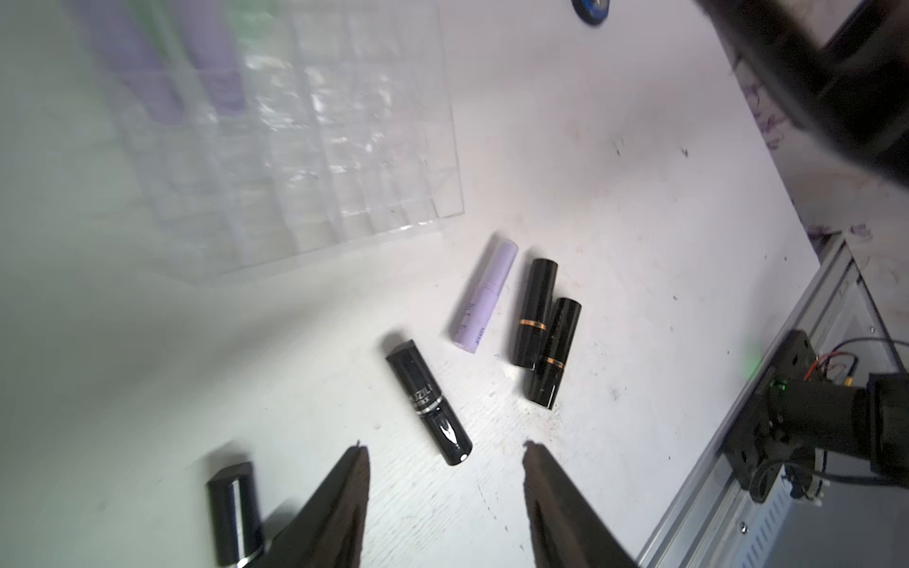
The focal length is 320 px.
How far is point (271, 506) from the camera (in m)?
0.173
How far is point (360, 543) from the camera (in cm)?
8.6
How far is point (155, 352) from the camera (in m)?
0.161
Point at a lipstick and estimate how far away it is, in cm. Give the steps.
Location: (433, 411)
Edge pixels: (397, 346), (462, 461)
Size in pixels = sqrt((462 - 397)^2 + (461 - 346)^2) = 132 px
Real size ≈ 7.8 cm
Distance from the camera = focal length * real size / size in pixels = 320 * 7.8 / 132 = 18.9 cm
